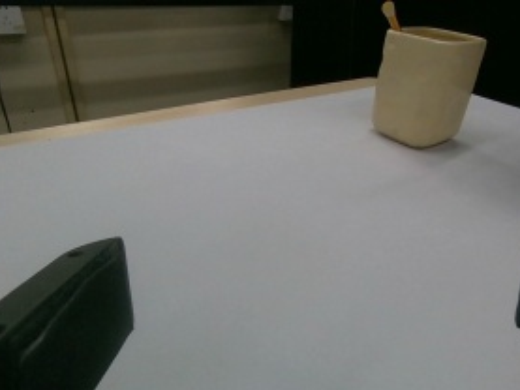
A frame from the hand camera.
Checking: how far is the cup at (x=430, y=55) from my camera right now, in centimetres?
38.9 cm.
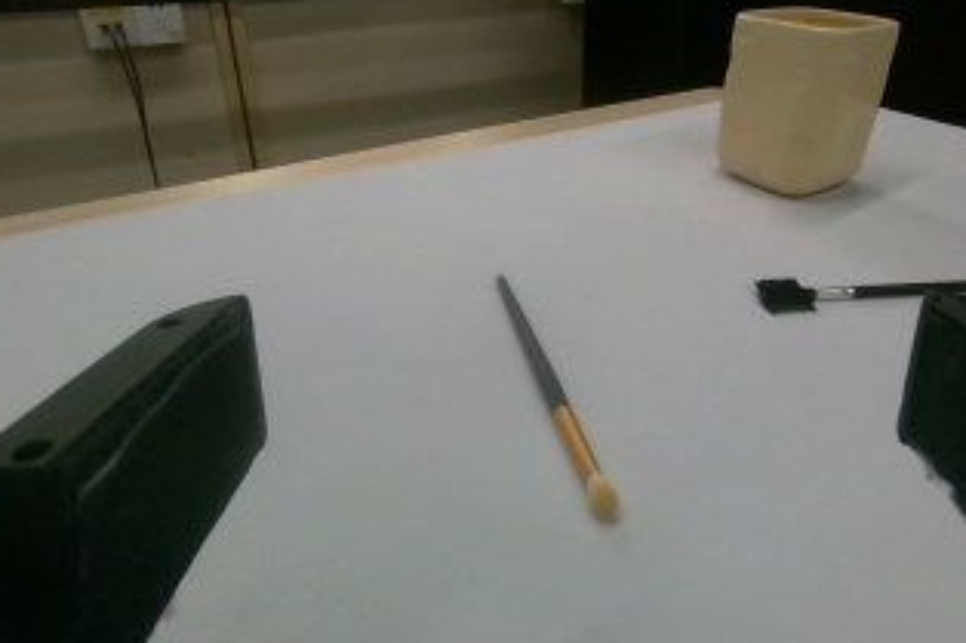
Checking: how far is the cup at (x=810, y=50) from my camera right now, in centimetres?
40.3 cm.
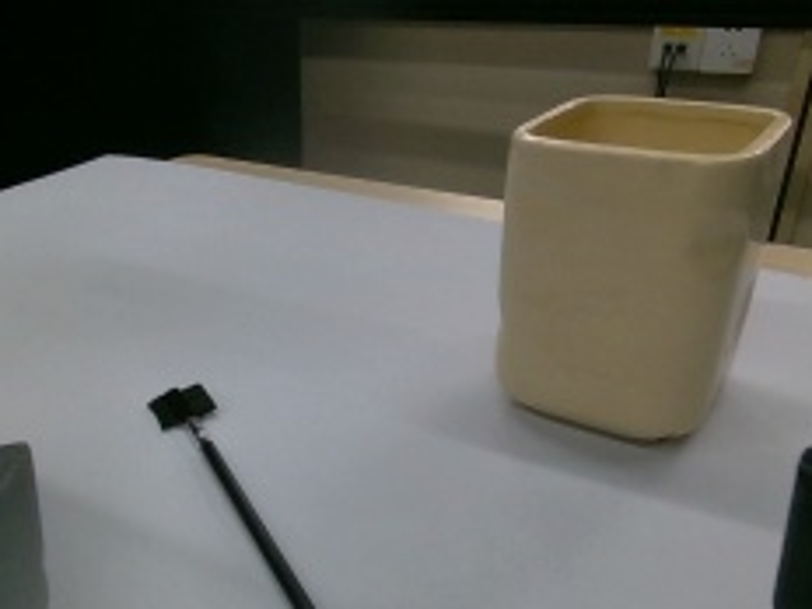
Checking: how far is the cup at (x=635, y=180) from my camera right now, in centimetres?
24.0 cm.
